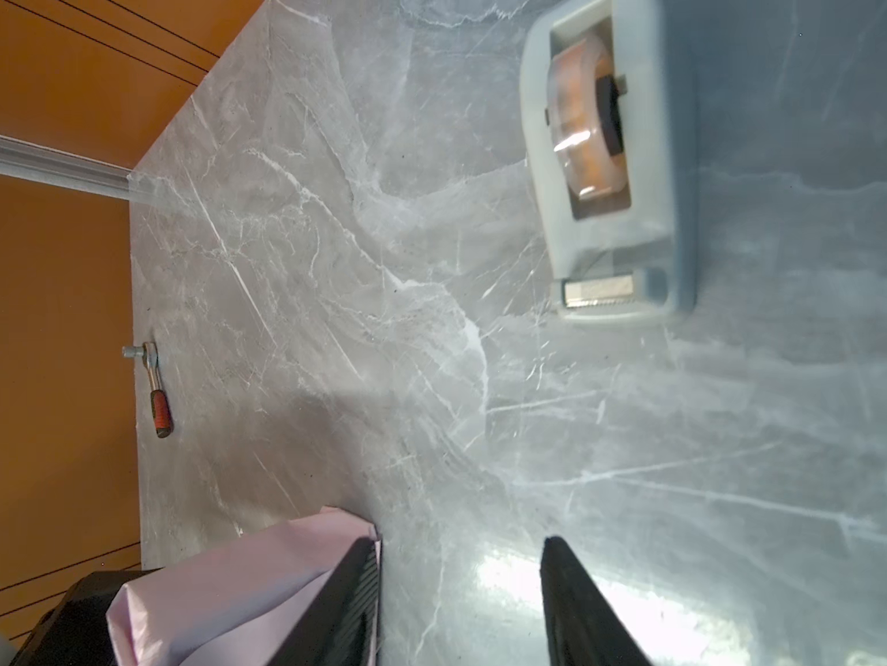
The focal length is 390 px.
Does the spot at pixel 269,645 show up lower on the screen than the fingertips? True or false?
True
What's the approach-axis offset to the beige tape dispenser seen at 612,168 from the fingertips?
84 mm
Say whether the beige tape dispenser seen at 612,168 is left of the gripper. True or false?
False
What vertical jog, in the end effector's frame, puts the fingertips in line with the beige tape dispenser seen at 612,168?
75 mm up
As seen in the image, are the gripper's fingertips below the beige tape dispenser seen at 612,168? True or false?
True
